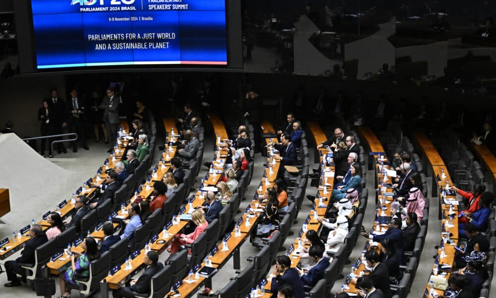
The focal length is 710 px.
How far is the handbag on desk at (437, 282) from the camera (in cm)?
935.2
